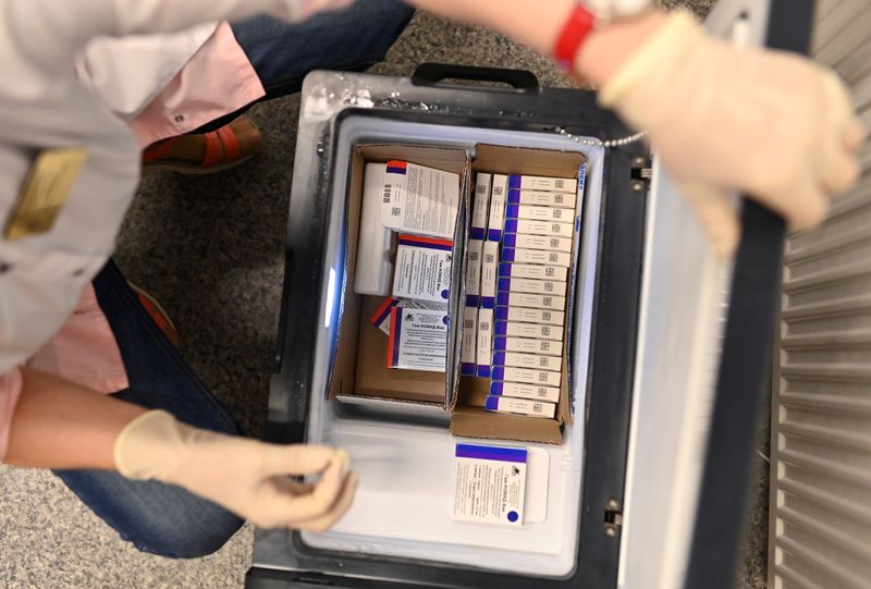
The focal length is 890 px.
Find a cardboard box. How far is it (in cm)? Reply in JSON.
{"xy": [373, 343], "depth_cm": 102.5}
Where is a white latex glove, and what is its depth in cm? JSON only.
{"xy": [738, 125], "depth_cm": 54.4}
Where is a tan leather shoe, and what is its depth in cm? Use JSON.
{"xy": [205, 149], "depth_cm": 113.3}
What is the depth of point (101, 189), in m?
0.678
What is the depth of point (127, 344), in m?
0.943
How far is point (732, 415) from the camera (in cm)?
57.2
